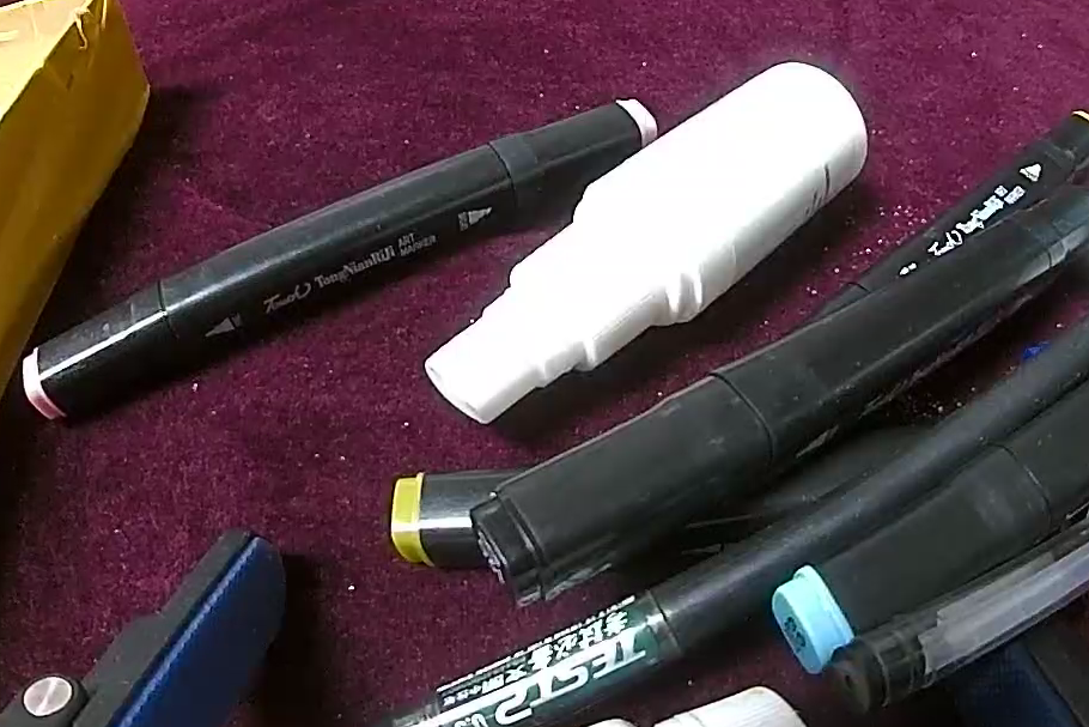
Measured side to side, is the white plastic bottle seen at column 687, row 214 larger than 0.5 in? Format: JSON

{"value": true}

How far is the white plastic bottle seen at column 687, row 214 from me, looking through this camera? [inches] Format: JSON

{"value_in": 4.8}

